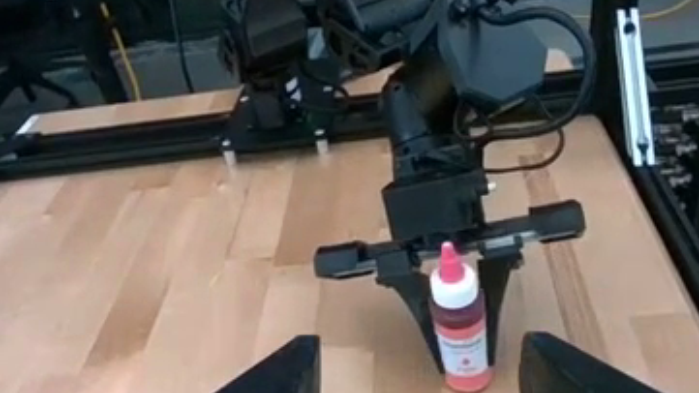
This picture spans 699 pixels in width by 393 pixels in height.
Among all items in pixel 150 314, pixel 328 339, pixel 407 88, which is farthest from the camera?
pixel 150 314

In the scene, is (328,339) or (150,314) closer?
(328,339)

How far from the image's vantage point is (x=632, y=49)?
61.1 cm

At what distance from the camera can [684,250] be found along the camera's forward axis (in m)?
0.490

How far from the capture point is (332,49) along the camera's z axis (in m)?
0.462

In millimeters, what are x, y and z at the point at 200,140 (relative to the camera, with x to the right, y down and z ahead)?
(-175, -65, 755)

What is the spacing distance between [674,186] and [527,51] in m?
0.459

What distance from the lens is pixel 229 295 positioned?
53.8 cm

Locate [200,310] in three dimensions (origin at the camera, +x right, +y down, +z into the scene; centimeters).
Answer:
(-12.6, 9.7, 52.7)

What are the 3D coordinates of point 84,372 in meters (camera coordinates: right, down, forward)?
(-0.210, 0.140, 0.490)

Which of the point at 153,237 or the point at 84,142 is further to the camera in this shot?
the point at 84,142

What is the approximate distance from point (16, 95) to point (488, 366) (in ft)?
11.026

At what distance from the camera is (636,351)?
0.421 m

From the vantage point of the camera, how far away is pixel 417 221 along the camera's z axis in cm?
37.5

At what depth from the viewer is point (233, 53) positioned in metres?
0.650

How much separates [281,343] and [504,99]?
251 millimetres

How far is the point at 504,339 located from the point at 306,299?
0.546 ft

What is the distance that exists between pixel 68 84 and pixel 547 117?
3058 millimetres

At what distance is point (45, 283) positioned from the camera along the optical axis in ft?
1.951

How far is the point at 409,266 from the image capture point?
0.416m

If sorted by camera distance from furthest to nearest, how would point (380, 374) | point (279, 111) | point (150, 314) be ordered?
point (279, 111) → point (150, 314) → point (380, 374)

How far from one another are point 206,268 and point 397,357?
213 mm

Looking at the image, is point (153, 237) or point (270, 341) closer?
point (270, 341)
